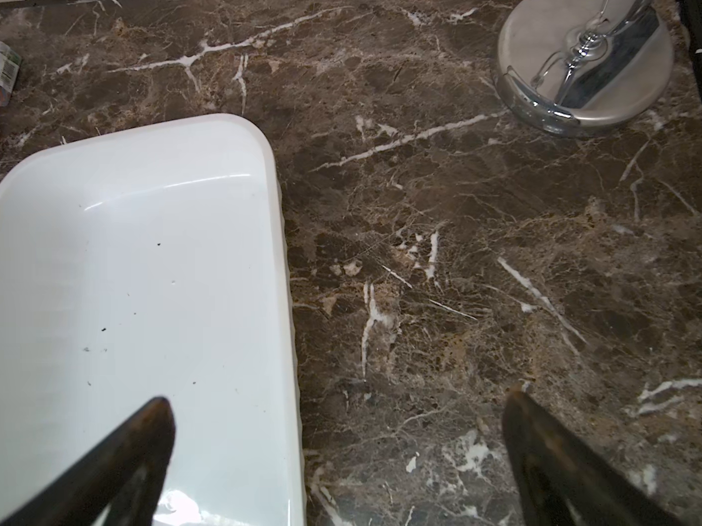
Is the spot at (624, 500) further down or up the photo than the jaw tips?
In the photo, the spot at (624, 500) appears further down.
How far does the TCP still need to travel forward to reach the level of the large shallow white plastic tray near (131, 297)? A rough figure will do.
Close to 189mm.
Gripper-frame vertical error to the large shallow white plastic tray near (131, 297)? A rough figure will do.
In the gripper's own frame, the vertical correction needed to align with the large shallow white plastic tray near (131, 297) is 108mm down.
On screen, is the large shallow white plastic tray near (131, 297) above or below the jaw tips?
The large shallow white plastic tray near (131, 297) appears above the jaw tips in the frame.
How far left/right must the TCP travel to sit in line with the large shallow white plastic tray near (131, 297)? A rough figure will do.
Roughly 196mm left for the large shallow white plastic tray near (131, 297).
